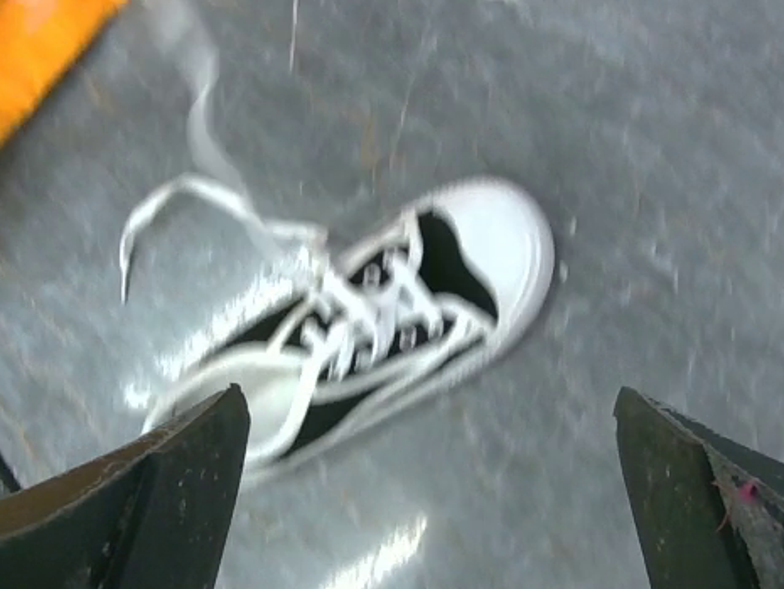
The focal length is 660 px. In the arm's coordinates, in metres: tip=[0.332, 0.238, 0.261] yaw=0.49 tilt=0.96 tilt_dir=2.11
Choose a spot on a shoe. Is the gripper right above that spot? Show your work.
Shoe: at (439, 292)
Going straight down, the gripper lands at: (463, 390)
Offset right in the picture ~ -0.011 m
Offset up in the picture ~ 0.051 m
Picture right, in the arm's axes = (cos(yaw), sin(yaw)) = (cos(0.49), sin(0.49)) = (0.882, 0.471)
Picture up, in the arm's axes = (-sin(yaw), cos(yaw)) = (-0.471, 0.882)
Move = offset right * picture right + offset up * picture up = -0.011 * (0.882, 0.471) + 0.051 * (-0.471, 0.882) = (-0.034, 0.040) m
Target = tip + move = (0.332, 0.238) + (-0.034, 0.040) = (0.298, 0.278) m
Distance to move = sqrt((-0.034)**2 + 0.040**2) = 0.052 m
Lined up (within 0.02 m)? 0.052 >= 0.02, so no
